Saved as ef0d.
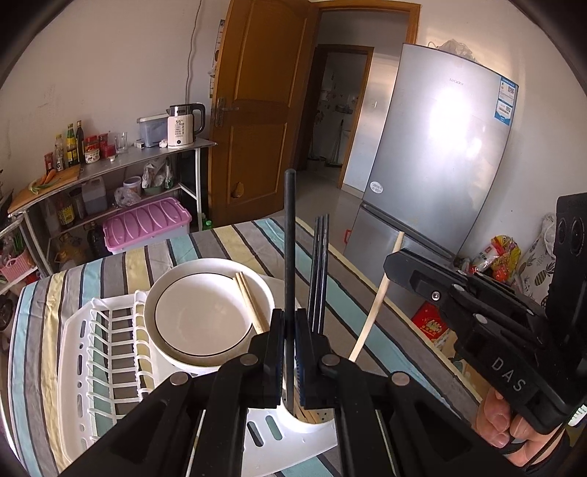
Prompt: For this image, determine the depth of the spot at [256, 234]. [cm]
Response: 49.7

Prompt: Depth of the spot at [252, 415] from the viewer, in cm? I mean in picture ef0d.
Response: 21.1

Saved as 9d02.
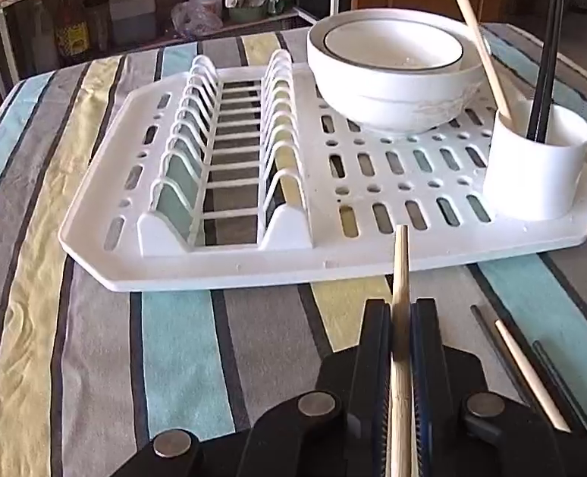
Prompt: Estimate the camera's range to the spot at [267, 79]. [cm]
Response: 43.1

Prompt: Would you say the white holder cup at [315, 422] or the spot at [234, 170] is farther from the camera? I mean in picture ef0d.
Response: spot at [234, 170]

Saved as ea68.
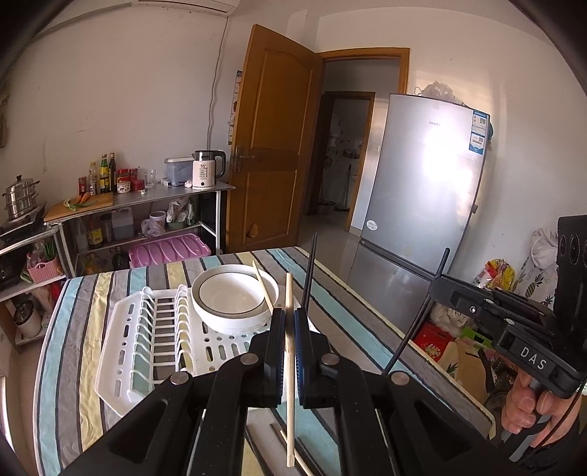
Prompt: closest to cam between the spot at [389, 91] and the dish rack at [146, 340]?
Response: dish rack at [146, 340]

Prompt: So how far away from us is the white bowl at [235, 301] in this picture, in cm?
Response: 40.3

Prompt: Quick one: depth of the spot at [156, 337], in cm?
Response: 33.4

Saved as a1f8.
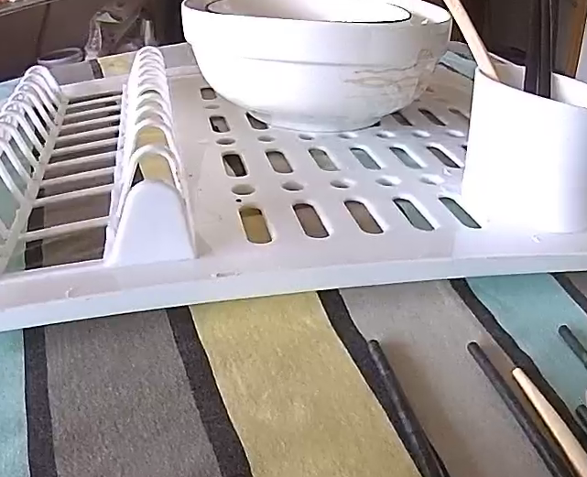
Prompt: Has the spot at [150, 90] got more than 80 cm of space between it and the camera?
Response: No

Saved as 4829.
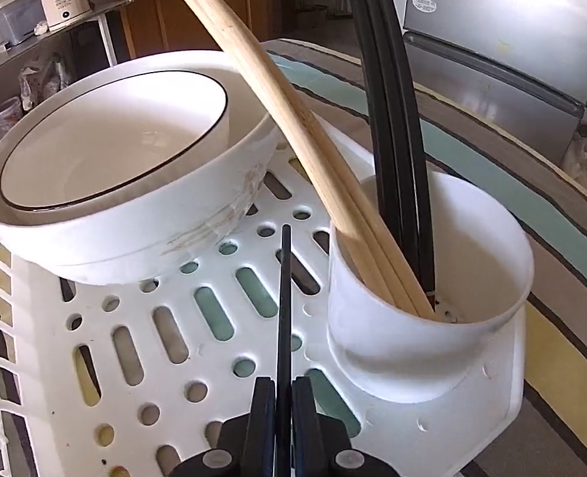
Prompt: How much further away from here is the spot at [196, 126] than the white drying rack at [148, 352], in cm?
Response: 2.8

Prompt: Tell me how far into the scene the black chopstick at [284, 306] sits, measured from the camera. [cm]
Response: 14.6

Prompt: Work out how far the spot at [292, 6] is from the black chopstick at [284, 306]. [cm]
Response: 335.4

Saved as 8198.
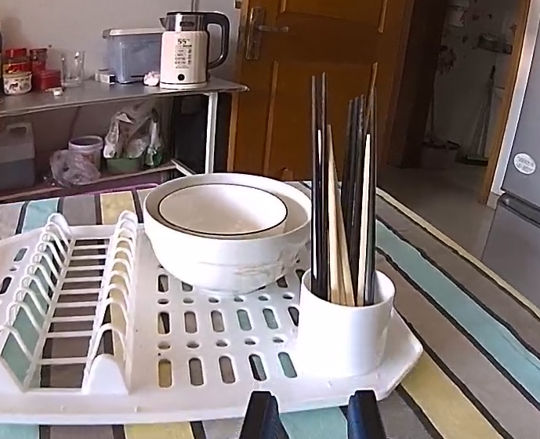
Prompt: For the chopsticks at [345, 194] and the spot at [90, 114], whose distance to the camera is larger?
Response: spot at [90, 114]

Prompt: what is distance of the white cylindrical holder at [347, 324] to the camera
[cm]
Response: 31.7

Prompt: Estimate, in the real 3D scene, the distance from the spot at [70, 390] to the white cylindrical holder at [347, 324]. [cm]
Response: 19.7

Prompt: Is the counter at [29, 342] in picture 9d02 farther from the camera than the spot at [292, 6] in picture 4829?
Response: No

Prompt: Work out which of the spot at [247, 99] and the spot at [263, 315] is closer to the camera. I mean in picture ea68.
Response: spot at [263, 315]

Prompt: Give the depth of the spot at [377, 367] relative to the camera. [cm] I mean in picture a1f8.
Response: 17.3

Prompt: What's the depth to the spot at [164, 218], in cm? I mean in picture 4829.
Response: 11.7

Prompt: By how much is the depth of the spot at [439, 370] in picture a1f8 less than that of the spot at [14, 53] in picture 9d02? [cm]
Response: 90.8

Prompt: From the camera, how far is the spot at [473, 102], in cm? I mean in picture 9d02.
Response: 41.6

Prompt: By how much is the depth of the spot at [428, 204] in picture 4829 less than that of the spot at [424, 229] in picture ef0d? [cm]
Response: 67.0

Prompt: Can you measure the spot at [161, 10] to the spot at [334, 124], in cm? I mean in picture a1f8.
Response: 146.1

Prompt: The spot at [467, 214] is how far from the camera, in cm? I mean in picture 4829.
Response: 12.5

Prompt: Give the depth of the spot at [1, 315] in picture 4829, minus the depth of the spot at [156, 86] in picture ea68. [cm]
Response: -84.3

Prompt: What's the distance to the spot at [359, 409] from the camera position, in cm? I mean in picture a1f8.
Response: 15.8

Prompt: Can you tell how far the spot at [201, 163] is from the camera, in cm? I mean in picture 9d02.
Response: 35.6

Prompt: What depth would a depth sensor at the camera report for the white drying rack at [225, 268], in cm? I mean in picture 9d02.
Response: 27.3

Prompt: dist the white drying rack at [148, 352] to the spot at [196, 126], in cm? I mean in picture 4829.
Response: 11.3

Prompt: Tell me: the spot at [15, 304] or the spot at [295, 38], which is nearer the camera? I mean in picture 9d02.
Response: spot at [15, 304]

